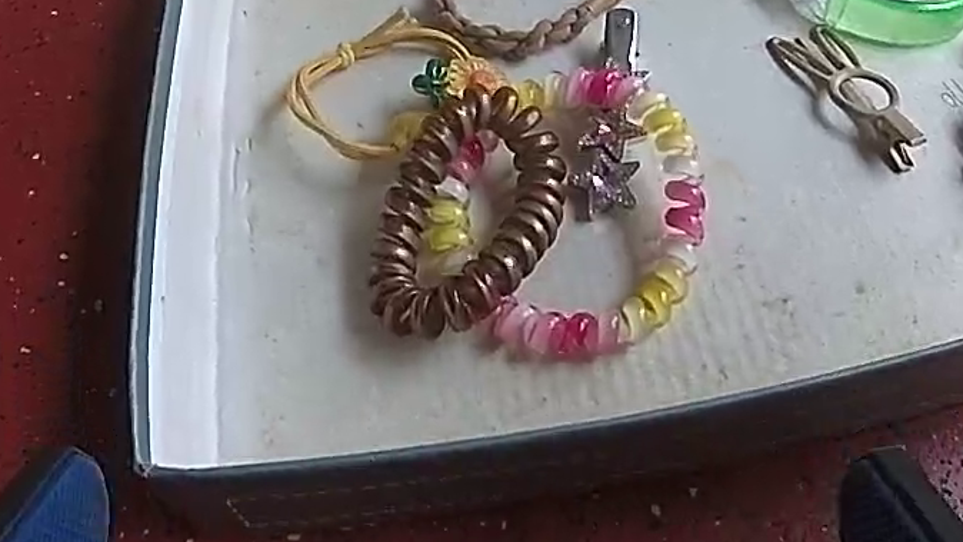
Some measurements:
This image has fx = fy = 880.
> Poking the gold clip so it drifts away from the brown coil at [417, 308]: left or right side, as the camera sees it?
Left
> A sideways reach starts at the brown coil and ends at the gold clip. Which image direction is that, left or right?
Right
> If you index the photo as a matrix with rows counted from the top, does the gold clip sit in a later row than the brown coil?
No
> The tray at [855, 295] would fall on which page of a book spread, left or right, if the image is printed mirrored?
Left
